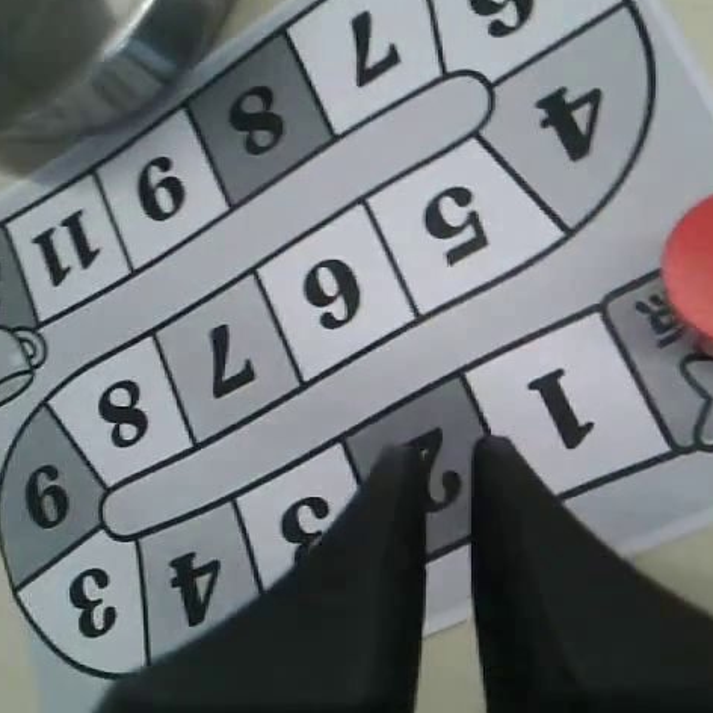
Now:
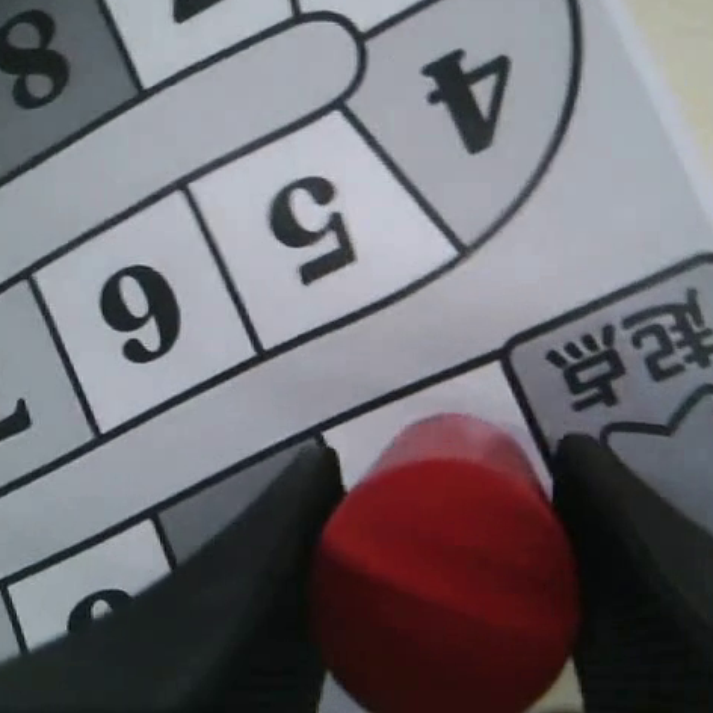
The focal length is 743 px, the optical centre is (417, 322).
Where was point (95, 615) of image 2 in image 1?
[300, 519]
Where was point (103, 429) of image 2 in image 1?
[305, 379]
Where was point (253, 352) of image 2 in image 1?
[412, 317]
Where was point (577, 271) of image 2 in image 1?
[657, 241]
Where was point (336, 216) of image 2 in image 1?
[473, 214]
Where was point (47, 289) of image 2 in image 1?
[267, 280]
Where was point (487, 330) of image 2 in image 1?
[588, 289]
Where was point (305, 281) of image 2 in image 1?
[451, 263]
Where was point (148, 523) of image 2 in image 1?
[339, 446]
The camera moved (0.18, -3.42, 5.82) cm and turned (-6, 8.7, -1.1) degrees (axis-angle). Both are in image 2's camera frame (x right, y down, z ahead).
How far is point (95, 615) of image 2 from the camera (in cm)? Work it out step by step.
Match in image 1: (300, 519)
Lens distortion: small
With the camera's turn undone = (300, 519) rotated by (6, -8.7, 1.1) degrees = (181, 440)
Parallax in y = 440 − 615 = -175 px
Pixels from centre = 440 − 322 = 118 px
Depth = (focal length × move down − pixels from centre × move ahead) / parallax = (743 × (-3.42) − 118 × 5.82) / (-175) = (-2541.06 − 686.76) / (-175) = -3227.82 / (-175) = 18.4 cm
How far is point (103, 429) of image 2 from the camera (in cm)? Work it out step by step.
Match in image 1: (305, 379)
Lens distortion: small
With the camera's turn undone = (305, 379) rotated by (6, -8.7, 1.1) degrees = (186, 298)
Parallax in y = 298 − 429 = -131 px
Pixels from centre = 298 − 322 = -24 px
Depth = (focal length × move down − pixels from centre × move ahead) / parallax = (743 × (-3.42) − (-24) × 5.82) / (-131) = (-2541.06 − (-139.68)) / (-131) = -2401.38 / (-131) = 18.3 cm
